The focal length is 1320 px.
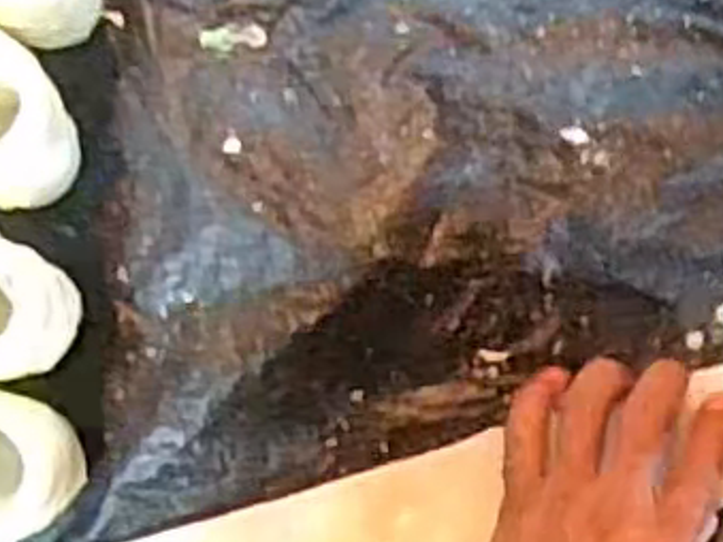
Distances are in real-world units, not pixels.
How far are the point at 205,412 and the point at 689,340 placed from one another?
21.6cm

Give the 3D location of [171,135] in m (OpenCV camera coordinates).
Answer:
(-0.079, -0.057, 0.571)

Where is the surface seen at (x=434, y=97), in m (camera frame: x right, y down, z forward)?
(0.032, -0.077, 0.588)

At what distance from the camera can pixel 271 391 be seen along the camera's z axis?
565 millimetres

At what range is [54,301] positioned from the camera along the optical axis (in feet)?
1.688

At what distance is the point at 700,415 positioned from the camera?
549 millimetres

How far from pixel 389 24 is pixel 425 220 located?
90mm

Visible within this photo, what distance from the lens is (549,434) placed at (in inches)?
21.29

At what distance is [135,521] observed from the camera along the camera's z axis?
0.568 metres

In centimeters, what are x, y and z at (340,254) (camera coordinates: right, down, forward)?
(-0.9, -0.7, 56.5)

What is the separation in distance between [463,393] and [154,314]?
13.7 centimetres

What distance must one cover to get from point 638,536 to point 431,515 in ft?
0.318

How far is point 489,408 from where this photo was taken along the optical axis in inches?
22.65

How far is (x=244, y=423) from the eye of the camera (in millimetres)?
567

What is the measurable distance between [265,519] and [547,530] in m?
0.125

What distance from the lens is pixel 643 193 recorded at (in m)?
0.584

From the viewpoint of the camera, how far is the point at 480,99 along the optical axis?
1.933 feet

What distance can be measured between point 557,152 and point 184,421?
0.200m
